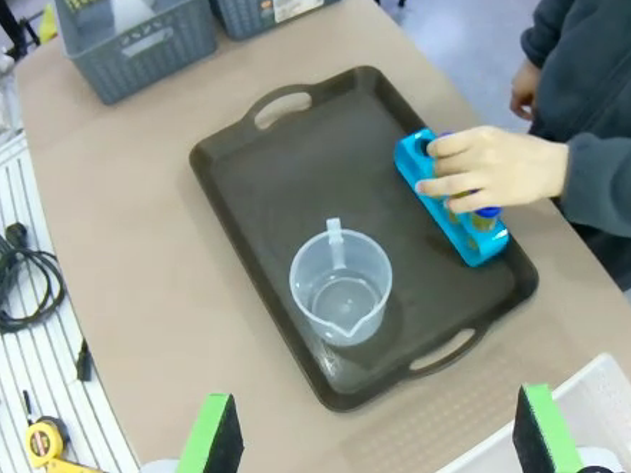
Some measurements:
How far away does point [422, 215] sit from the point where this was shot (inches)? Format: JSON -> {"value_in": 24.6}
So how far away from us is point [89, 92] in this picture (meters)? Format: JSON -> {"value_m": 0.771}
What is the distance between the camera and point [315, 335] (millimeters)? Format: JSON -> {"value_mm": 575}
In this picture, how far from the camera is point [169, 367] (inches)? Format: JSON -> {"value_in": 22.8}
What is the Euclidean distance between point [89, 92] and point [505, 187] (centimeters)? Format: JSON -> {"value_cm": 65.0}
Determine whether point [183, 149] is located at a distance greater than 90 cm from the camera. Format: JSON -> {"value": false}
